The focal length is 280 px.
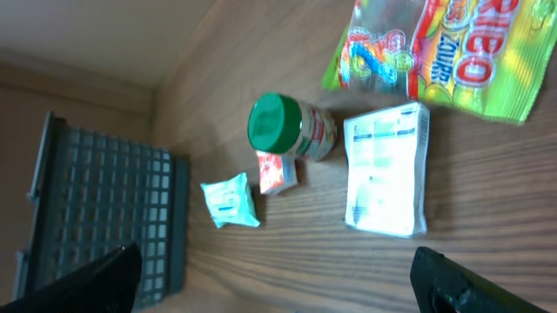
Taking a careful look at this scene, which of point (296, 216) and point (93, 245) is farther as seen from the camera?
point (93, 245)

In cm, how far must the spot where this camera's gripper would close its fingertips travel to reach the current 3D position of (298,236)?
27.3

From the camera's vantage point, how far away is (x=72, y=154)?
517 millimetres

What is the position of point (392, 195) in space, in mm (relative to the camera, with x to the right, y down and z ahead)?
(98, 34, 239)

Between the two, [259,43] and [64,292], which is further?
[259,43]

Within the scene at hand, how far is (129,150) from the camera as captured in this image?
0.591 metres

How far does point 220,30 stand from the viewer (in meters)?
0.638

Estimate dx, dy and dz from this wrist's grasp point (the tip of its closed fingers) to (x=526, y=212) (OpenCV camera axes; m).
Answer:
(0.170, 0.004, 0.094)

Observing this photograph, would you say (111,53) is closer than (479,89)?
No

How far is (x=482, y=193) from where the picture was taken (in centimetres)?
21.0

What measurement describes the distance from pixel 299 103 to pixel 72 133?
467 mm

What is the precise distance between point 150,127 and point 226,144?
602 mm

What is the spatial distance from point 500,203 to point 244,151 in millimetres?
359

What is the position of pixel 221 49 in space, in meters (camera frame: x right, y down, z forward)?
(-0.121, -0.236, 0.625)

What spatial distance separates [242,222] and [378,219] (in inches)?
9.01

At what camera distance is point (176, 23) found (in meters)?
0.756

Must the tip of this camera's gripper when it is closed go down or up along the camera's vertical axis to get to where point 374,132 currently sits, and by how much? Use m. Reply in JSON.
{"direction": "up", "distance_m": 0.056}

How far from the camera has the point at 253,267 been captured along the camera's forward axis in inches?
16.64

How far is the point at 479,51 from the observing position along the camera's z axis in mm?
201

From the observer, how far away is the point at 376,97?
29.5cm

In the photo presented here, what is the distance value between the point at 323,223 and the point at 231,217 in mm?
163

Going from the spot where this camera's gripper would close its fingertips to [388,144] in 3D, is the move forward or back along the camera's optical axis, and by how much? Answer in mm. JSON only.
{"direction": "forward", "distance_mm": 152}

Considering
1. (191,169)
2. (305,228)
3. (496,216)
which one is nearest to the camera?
(496,216)

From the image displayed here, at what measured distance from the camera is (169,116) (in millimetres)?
857

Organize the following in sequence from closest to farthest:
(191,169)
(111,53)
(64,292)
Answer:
(64,292) → (191,169) → (111,53)

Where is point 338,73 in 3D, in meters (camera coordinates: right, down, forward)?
(0.065, -0.084, 0.290)

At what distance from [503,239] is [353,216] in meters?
0.111
